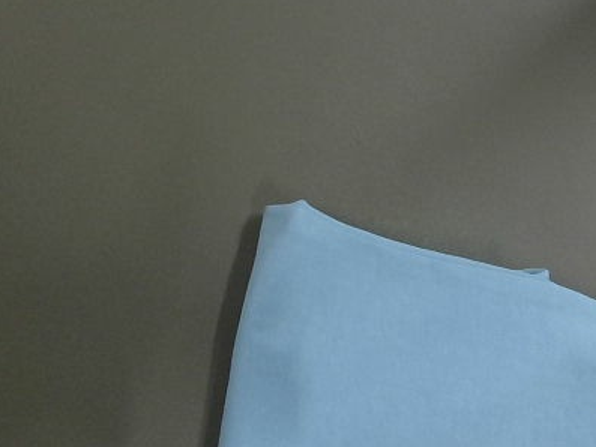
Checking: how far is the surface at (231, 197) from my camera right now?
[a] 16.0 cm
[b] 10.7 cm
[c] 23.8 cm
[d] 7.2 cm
[c]
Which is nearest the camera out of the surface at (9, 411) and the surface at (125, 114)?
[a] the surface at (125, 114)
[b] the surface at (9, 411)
[b]
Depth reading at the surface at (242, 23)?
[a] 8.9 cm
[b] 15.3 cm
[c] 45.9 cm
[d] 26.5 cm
[d]
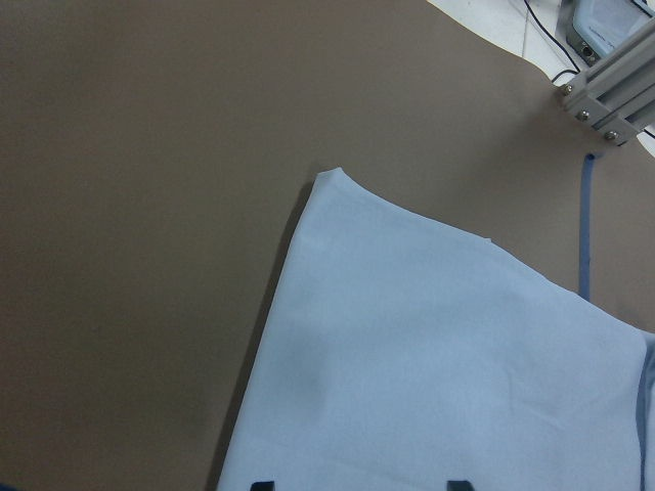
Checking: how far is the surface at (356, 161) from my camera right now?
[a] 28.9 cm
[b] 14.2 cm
[a]
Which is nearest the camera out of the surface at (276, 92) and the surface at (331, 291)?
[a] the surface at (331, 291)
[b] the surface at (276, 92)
[a]
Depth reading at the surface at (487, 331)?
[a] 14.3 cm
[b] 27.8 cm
[b]
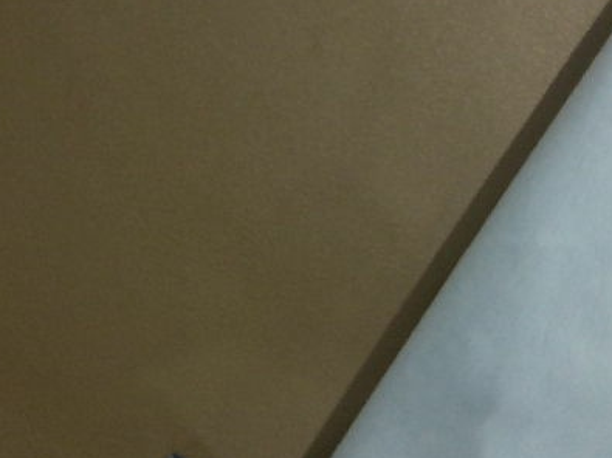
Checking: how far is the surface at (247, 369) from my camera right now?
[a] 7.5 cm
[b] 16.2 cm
[b]
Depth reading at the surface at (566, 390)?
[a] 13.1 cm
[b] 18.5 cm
[b]
